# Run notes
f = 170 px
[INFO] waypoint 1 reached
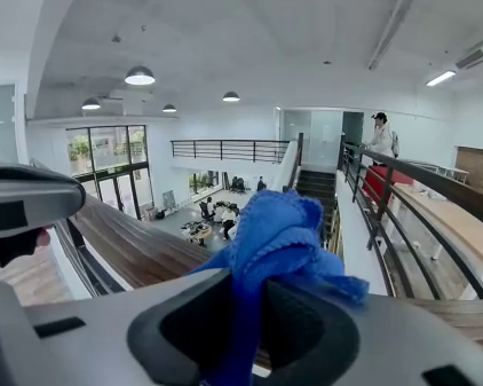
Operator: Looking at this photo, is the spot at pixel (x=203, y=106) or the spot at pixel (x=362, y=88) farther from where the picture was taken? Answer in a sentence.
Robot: Measured from the camera, the farther of the spot at pixel (x=203, y=106) and the spot at pixel (x=362, y=88) is the spot at pixel (x=203, y=106).
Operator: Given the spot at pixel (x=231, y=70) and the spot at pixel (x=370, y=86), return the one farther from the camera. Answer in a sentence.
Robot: As for the spot at pixel (x=231, y=70) and the spot at pixel (x=370, y=86), the farther away is the spot at pixel (x=231, y=70).
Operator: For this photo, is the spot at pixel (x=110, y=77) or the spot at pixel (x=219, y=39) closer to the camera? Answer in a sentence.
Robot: In the comparison between the spot at pixel (x=110, y=77) and the spot at pixel (x=219, y=39), the closer to the camera is the spot at pixel (x=219, y=39).
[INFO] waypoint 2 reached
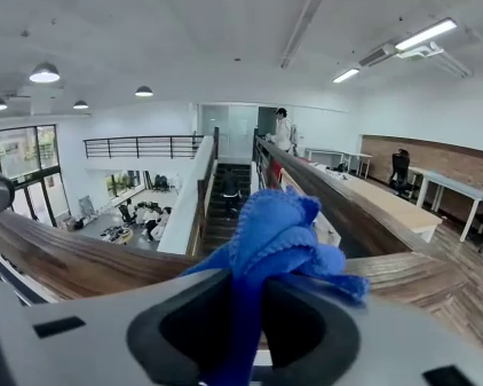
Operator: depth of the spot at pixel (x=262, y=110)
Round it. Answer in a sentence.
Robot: The spot at pixel (x=262, y=110) lies at roughly 24 feet from the camera.
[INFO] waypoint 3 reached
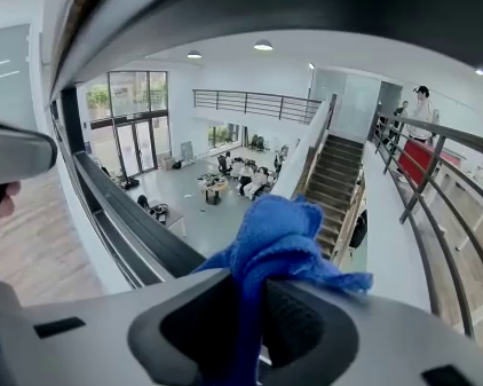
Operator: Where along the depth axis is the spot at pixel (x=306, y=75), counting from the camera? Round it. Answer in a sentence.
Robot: The camera depth at the spot at pixel (x=306, y=75) is 16 feet.
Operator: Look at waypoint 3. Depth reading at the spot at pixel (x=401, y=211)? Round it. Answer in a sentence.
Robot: From the lens, the spot at pixel (x=401, y=211) is about 5 feet away.
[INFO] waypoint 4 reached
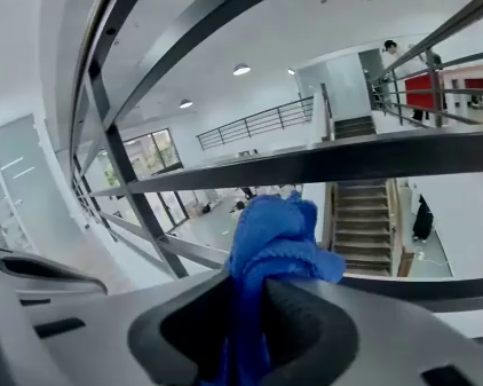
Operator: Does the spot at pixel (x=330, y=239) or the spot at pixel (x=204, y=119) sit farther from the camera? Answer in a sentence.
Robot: Checking the spot at pixel (x=330, y=239) against the spot at pixel (x=204, y=119), the farther from the camera turns out to be the spot at pixel (x=204, y=119).
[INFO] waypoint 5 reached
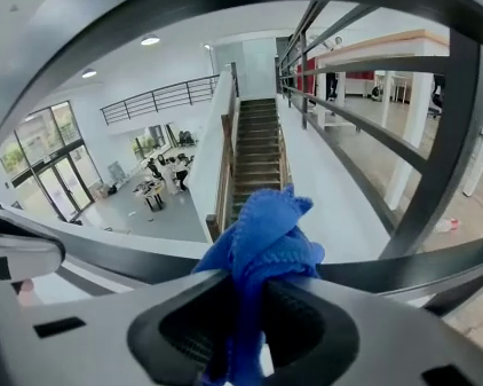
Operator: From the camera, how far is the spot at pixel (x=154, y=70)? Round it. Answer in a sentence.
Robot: The camera's distance to the spot at pixel (x=154, y=70) comes out to 17 feet.
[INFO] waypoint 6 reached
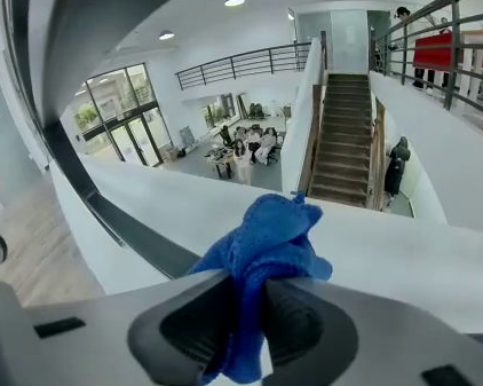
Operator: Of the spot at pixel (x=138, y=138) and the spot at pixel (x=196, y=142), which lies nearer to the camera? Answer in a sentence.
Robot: Between the spot at pixel (x=138, y=138) and the spot at pixel (x=196, y=142), the one that comes first in depth is the spot at pixel (x=138, y=138).
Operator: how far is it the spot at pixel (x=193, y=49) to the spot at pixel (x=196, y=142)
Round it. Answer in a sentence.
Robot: A straight line from the spot at pixel (x=193, y=49) to the spot at pixel (x=196, y=142) would be 14 feet long.
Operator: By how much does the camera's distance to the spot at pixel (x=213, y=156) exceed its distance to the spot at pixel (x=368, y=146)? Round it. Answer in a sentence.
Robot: The difference in camera distance, the spot at pixel (x=213, y=156) minus the spot at pixel (x=368, y=146), is 7 feet.
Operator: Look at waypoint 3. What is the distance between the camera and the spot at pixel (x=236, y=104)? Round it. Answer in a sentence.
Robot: The range from the camera to the spot at pixel (x=236, y=104) is 22 feet.
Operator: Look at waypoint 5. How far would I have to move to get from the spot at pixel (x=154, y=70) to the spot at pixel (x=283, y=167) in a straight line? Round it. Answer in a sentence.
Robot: The 3D distance between the spot at pixel (x=154, y=70) and the spot at pixel (x=283, y=167) comes to 20 feet.
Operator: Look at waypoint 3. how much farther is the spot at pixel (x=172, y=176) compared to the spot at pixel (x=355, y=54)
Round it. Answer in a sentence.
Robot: Subtracting the depth of the spot at pixel (x=355, y=54) from that of the spot at pixel (x=172, y=176) gives 13 feet.
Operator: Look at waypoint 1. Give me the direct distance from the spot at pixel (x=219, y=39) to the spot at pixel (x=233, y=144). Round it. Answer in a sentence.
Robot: The real-world distance between the spot at pixel (x=219, y=39) and the spot at pixel (x=233, y=144) is approximately 13 feet.
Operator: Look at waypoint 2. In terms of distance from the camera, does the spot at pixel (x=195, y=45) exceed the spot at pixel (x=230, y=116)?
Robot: No.
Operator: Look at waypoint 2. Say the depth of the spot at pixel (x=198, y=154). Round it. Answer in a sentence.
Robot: The distance between the lens and the spot at pixel (x=198, y=154) is 14 feet.
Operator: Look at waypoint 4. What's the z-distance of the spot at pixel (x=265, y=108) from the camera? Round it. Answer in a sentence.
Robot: Seen from the camera, the spot at pixel (x=265, y=108) lies at a depth of 21 feet.
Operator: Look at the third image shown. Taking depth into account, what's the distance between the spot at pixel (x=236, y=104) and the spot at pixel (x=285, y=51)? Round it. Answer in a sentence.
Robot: From the spot at pixel (x=236, y=104) to the spot at pixel (x=285, y=51) it is 9 feet.
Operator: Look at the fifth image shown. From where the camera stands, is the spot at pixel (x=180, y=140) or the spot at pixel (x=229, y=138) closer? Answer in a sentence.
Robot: Comparing the spot at pixel (x=180, y=140) with the spot at pixel (x=229, y=138), the nearer to the camera is the spot at pixel (x=229, y=138).
